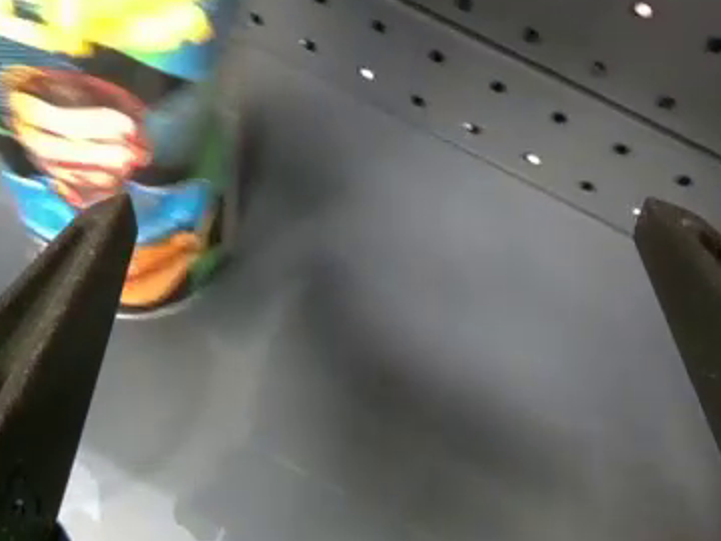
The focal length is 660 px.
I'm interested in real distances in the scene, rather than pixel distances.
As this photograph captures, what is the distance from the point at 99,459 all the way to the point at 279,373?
0.209 feet

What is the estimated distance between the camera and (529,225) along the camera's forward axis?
28.2 centimetres

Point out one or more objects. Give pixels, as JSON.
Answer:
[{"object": "chip can", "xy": [107, 95]}]

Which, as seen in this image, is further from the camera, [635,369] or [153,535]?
[635,369]

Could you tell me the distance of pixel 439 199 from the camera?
0.28 metres

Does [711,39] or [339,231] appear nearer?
[711,39]

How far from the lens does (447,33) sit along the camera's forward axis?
24.0cm

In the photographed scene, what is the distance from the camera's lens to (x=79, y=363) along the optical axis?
0.312ft

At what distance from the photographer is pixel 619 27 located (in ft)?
0.70

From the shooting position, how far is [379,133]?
0.921 ft

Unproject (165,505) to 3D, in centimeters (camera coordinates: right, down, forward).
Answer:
(-6.1, 7.2, 20.4)

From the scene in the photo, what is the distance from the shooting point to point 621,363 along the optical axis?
0.871ft

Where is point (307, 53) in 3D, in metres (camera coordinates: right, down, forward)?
(-0.023, -0.092, 0.272)

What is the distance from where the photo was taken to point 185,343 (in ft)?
0.75

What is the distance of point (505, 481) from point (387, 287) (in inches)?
3.21

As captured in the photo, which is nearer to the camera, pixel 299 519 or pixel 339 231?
pixel 299 519

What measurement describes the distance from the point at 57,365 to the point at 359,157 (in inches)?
7.94

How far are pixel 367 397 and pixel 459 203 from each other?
9.4cm
